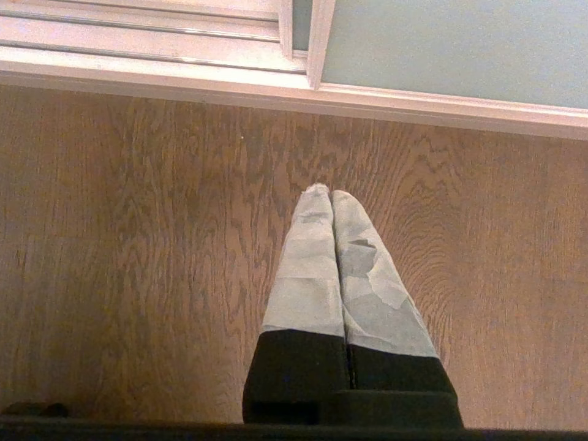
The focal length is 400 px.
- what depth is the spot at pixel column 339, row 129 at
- About 62 centimeters.
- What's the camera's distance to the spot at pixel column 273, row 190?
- About 61 centimeters.
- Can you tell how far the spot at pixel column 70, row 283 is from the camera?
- About 60 centimeters.
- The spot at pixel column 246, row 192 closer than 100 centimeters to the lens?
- Yes.
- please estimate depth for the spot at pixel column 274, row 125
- About 62 centimeters.
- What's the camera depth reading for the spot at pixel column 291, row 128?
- About 62 centimeters.
